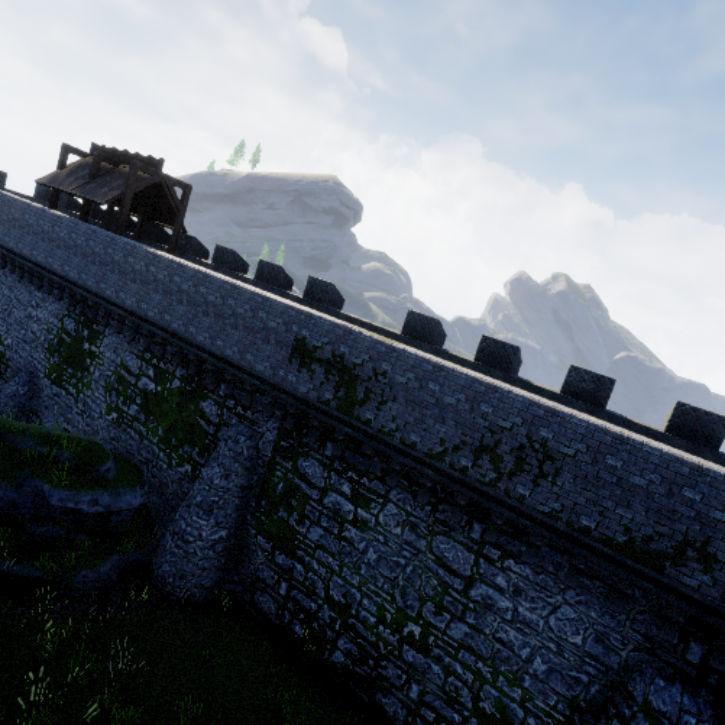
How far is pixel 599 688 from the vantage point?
10.4 metres

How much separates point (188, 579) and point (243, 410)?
18.8 ft

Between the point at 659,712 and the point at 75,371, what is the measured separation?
23854 millimetres

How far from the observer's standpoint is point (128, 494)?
16089 millimetres

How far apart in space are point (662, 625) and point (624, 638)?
2.98 feet

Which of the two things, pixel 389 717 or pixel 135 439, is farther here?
pixel 135 439

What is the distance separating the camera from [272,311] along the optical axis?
15096mm

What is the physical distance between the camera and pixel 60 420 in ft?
72.8

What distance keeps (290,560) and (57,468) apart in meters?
8.22

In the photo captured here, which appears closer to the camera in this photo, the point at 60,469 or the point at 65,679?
the point at 65,679

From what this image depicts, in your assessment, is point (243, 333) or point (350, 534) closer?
point (350, 534)

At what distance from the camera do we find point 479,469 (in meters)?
11.5

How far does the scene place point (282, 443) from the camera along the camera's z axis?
15.3 meters

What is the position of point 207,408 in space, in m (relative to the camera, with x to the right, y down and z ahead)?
(-5.69, 1.73, 17.19)

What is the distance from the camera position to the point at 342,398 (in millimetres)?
13639

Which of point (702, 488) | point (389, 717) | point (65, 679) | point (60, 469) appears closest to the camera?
point (702, 488)

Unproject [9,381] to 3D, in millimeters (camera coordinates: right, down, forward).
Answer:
(-18567, 1019, 24785)

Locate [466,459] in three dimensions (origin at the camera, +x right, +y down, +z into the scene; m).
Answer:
(2.66, 2.47, 11.68)

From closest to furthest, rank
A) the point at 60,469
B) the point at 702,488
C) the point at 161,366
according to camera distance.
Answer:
the point at 702,488
the point at 60,469
the point at 161,366

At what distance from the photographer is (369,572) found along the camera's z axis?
13.5 meters

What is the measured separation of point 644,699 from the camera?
9.49m

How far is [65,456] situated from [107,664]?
6.87 metres

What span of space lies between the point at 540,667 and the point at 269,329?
1192cm
